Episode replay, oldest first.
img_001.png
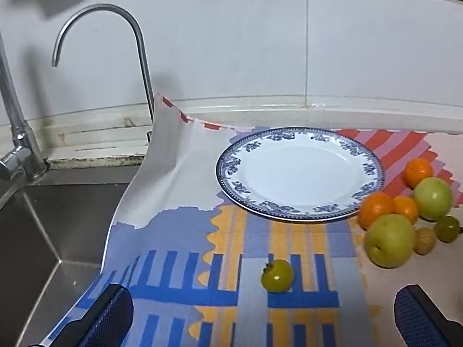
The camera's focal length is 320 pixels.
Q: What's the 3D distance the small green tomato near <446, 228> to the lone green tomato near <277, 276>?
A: about 18.8cm
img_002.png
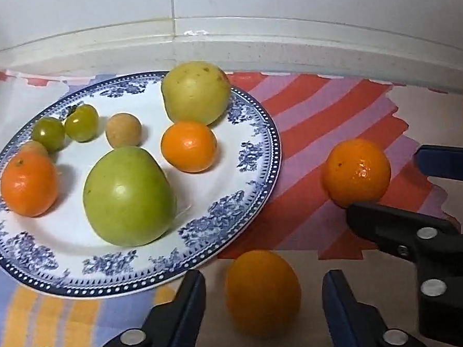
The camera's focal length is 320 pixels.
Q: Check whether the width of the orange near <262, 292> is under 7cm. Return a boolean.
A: true
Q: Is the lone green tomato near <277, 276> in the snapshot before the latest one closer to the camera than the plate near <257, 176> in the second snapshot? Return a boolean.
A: false
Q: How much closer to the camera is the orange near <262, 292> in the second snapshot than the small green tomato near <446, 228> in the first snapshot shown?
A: 17.6cm
